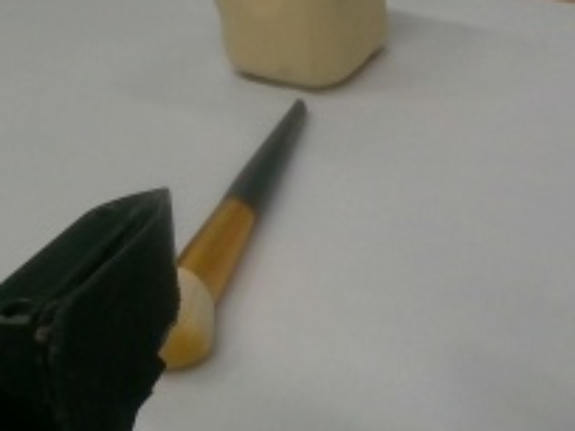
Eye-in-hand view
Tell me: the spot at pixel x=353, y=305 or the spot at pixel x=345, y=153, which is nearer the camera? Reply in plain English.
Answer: That's the spot at pixel x=353, y=305.
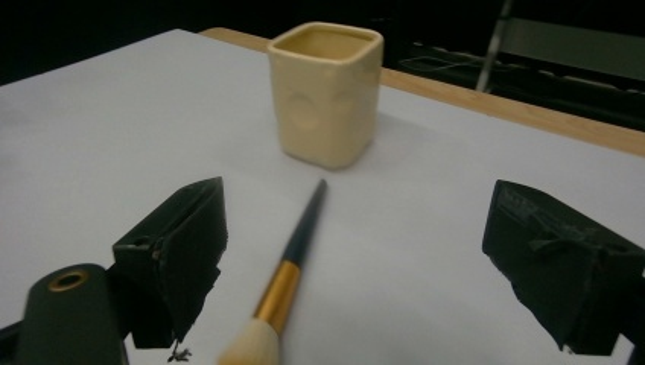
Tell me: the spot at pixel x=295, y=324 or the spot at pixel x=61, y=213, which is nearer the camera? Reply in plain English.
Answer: That's the spot at pixel x=295, y=324.
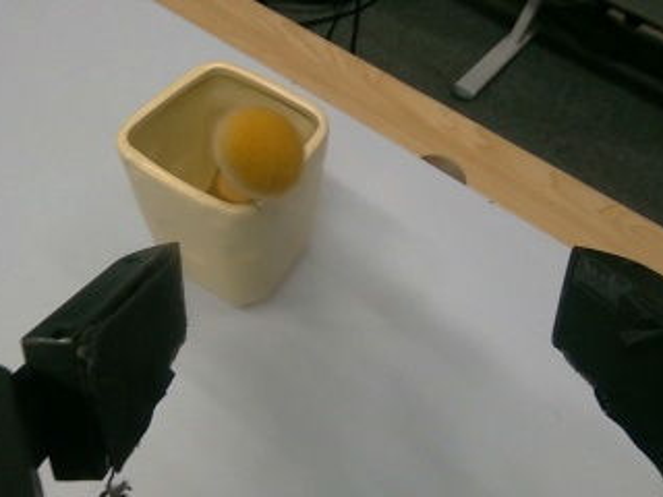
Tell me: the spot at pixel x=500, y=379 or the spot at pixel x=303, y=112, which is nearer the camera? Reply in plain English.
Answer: That's the spot at pixel x=303, y=112.
